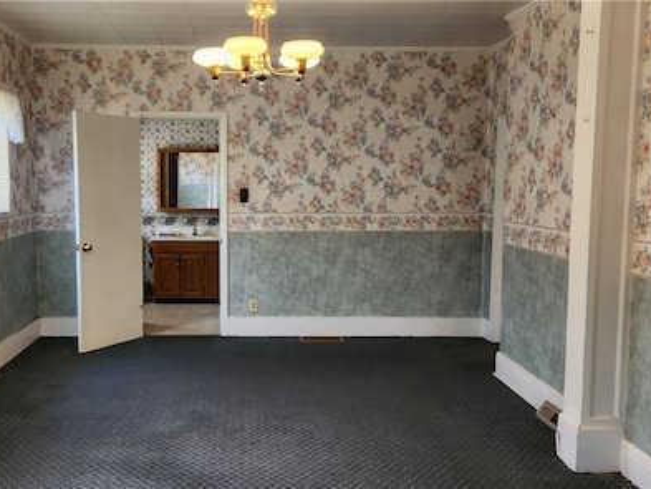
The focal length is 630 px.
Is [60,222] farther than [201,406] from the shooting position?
Yes

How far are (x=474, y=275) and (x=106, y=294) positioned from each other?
129 inches

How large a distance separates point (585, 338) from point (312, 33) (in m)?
3.16

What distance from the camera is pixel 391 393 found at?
169 inches

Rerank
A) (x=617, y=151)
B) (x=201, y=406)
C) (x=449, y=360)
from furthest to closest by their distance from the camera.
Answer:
1. (x=449, y=360)
2. (x=201, y=406)
3. (x=617, y=151)

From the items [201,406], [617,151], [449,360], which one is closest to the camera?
[617,151]

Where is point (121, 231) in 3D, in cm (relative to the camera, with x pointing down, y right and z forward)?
(-11, -173, 521)

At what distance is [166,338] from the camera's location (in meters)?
5.50

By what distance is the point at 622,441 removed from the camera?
3208mm

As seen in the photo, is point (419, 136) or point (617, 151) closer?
point (617, 151)

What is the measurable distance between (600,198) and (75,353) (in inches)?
153

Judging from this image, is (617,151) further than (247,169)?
No

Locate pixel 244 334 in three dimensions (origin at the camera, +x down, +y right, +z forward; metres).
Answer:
(0.81, -0.74, 5.69)

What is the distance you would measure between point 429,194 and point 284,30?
1.96 meters

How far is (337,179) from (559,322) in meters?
2.42

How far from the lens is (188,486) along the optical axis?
2.80 meters

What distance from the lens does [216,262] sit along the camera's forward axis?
7094mm

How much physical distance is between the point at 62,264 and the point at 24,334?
0.72 meters

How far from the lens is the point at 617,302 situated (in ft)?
10.4

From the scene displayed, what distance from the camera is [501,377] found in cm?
468

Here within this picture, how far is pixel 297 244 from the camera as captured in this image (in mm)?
5709

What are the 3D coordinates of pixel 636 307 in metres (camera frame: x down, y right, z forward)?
(0.29, 1.42, 3.13)

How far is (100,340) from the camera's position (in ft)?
16.7
